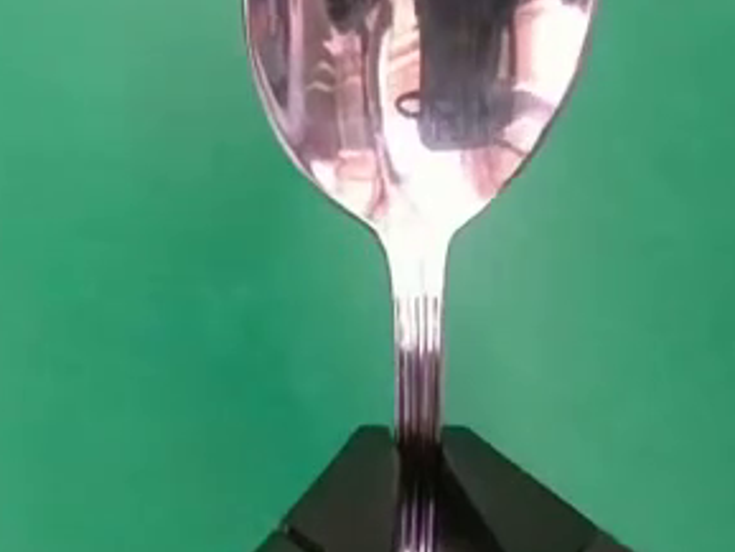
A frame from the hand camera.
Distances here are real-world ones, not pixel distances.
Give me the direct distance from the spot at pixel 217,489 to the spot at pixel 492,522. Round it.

approx. 7 inches

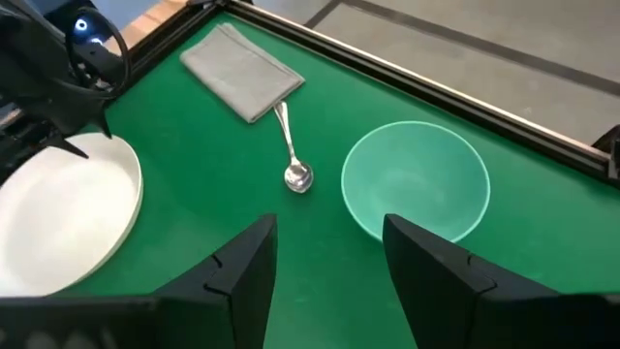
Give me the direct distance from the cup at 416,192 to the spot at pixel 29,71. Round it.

approx. 17 inches

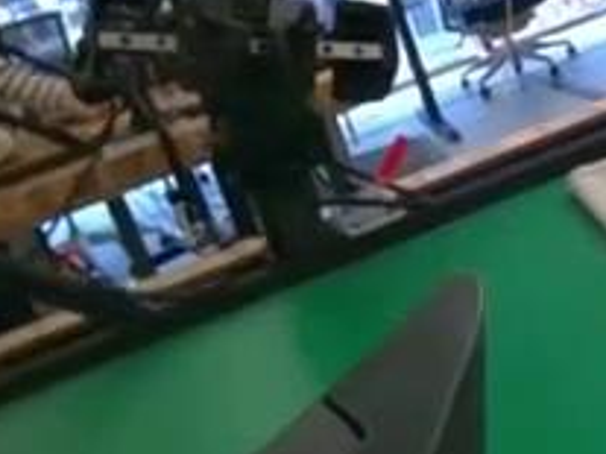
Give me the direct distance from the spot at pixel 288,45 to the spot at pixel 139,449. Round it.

approx. 10 inches

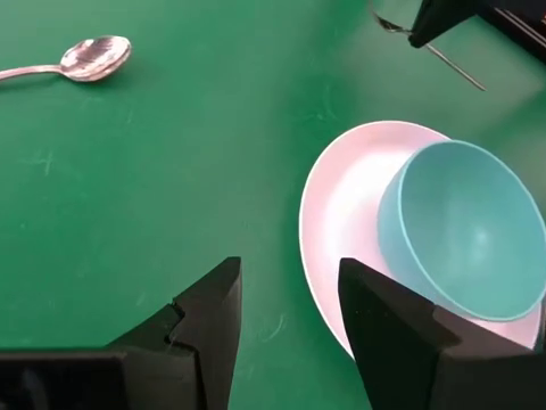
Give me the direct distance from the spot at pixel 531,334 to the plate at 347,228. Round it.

approx. 8 inches

